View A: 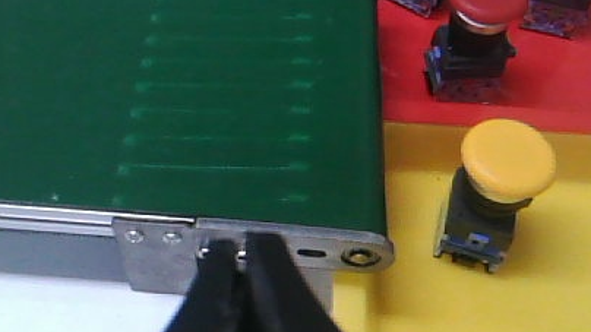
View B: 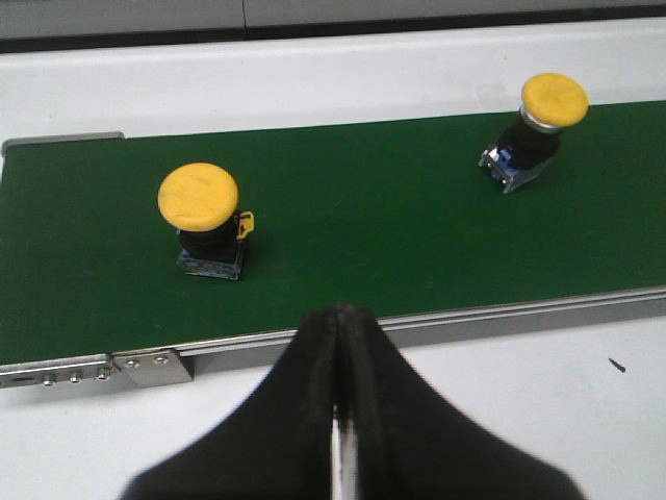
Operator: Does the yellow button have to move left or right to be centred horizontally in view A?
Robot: left
